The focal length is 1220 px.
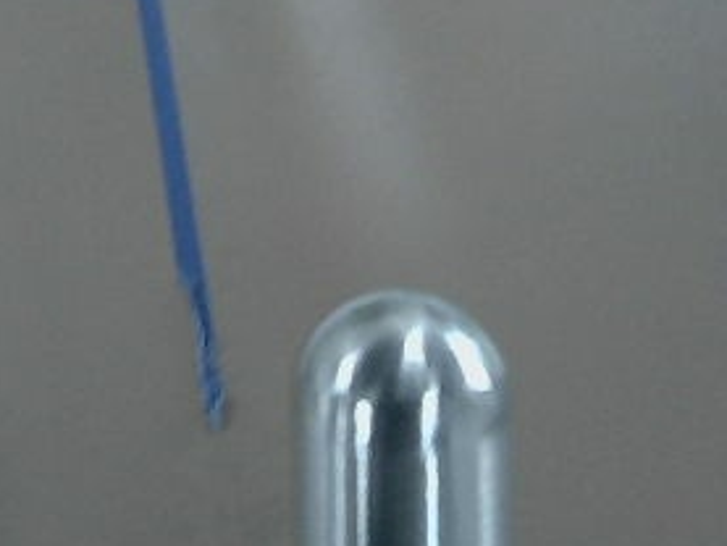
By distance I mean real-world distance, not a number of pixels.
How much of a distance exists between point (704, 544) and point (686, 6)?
19.3cm

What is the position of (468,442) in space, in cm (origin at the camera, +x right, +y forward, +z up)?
(1.1, 12.8, -1.7)

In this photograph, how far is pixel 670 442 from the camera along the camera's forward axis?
0.408 metres

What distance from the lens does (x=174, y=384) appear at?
1.432 ft

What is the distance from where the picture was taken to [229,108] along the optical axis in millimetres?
466

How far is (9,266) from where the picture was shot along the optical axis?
458mm

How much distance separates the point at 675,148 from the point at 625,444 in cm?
10.7

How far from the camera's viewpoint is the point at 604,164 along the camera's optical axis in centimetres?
44.0

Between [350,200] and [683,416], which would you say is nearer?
[683,416]

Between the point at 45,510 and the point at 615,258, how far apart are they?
215 mm

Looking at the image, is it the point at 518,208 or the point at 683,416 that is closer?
the point at 683,416

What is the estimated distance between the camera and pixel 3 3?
49.4 cm

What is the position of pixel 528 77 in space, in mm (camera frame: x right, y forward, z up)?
(62, 454, 73)

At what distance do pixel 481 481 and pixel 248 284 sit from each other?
319 mm

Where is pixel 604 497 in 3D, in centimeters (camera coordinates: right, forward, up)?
(7.7, 40.6, -7.1)

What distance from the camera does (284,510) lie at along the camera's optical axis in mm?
418

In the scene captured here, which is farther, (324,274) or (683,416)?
(324,274)

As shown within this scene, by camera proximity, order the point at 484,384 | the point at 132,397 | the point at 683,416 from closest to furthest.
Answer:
the point at 484,384
the point at 683,416
the point at 132,397

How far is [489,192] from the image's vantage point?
0.442 metres

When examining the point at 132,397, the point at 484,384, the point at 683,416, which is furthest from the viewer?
the point at 132,397

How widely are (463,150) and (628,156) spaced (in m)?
0.059

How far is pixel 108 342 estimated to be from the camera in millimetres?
444

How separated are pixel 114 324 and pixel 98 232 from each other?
0.121 ft
